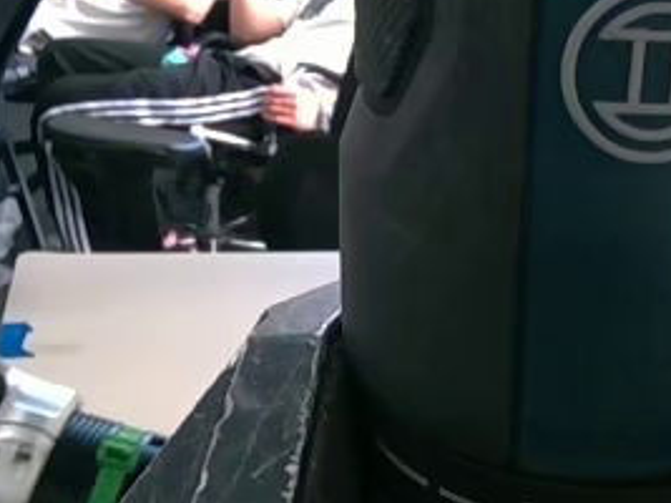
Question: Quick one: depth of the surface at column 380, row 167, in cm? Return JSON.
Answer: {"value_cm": 6.8}

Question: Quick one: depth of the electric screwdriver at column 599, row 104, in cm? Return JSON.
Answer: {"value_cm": 5.9}

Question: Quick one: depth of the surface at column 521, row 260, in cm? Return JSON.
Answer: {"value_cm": 6.4}

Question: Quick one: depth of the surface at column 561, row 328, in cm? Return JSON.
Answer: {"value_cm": 6.5}

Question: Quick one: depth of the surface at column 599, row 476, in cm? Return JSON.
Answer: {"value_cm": 6.9}

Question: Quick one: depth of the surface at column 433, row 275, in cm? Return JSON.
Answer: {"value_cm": 6.7}

